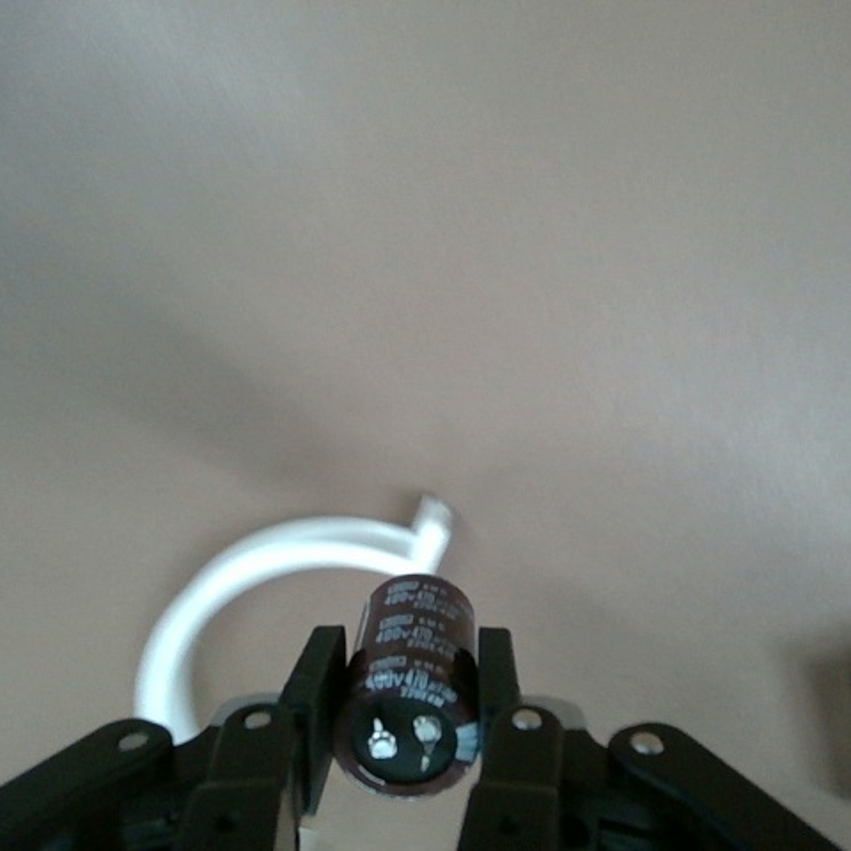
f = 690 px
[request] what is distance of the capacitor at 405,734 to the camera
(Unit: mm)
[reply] The depth of the capacitor at 405,734 is 132 mm.
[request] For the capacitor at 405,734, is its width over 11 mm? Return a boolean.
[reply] True
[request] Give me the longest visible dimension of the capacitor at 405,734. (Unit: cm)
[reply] The actual length of the capacitor at 405,734 is close to 5 cm.
